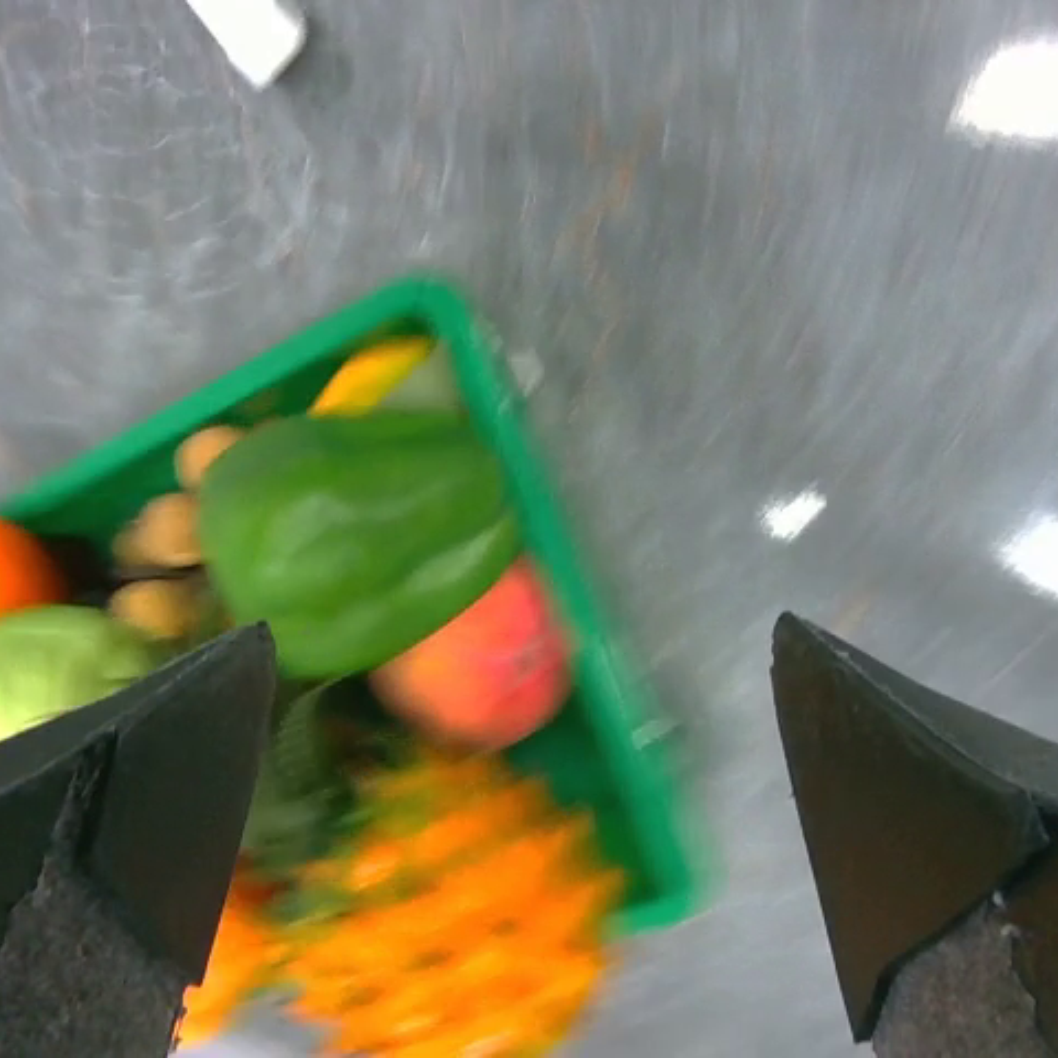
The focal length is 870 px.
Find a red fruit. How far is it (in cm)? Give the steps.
Location: (481, 682)
Endpoints: (421, 727), (557, 621)
Size in pixels = sqrt((557 - 421)**2 + (727 - 621)**2) = 172 px
Physical size ~ 6.0 cm
Distance = focal length * physical size / size in pixels = 870 * 6.0 / 172 = 30.3 cm
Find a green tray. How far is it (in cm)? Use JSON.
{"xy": [104, 501], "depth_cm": 37.9}
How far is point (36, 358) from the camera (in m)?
0.422
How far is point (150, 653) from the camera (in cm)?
32.1
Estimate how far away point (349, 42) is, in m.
0.333
